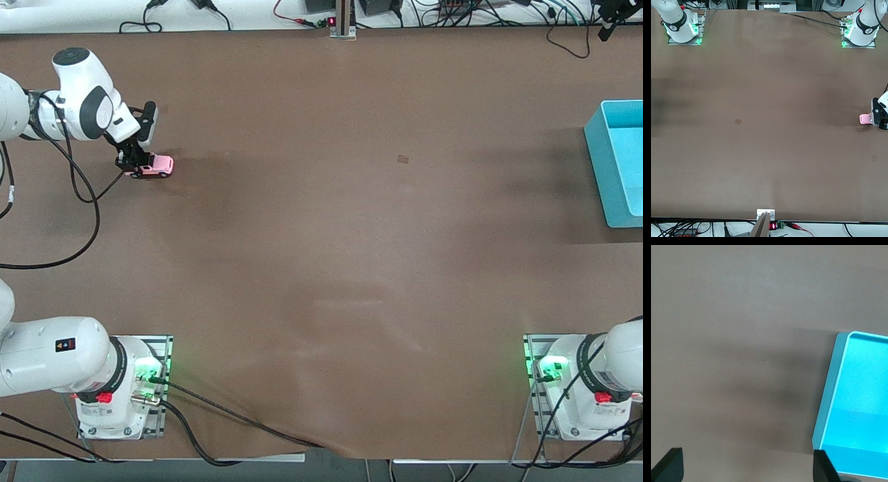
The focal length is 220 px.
### How far must the end effector move forward until its tips are level with the bin located at (828, 408)?
roughly 0.322 meters

### Do you need to move left to be aligned with the bin located at (828, 408)? Yes or no?
no

